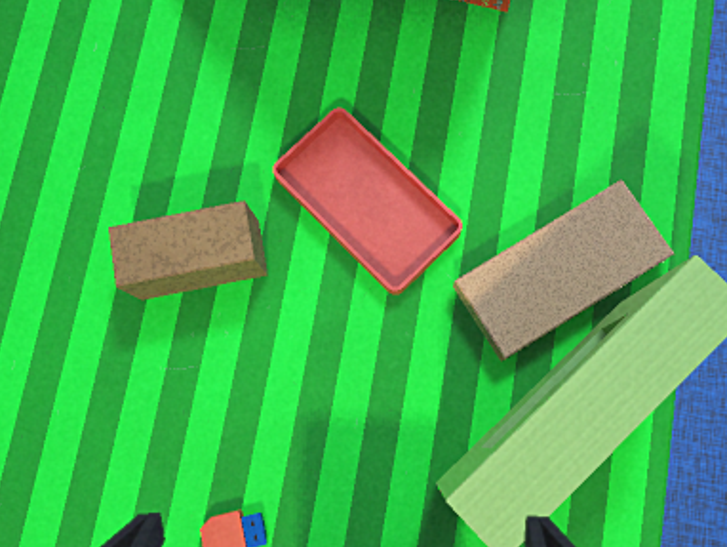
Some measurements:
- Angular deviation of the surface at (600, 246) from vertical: 90°
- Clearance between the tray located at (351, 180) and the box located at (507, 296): 15 millimetres
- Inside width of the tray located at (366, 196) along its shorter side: 44 millimetres
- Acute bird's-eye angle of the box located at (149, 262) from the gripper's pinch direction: 11°
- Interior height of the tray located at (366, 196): 8 millimetres
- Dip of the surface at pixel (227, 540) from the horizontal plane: 0°
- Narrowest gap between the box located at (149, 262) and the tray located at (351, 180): 20 millimetres
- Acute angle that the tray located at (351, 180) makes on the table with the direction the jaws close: 45°
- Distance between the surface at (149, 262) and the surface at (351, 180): 103 millimetres
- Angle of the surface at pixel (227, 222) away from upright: 90°
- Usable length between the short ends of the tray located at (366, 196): 83 millimetres
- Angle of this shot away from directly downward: 14°
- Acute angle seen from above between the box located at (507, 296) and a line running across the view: 31°
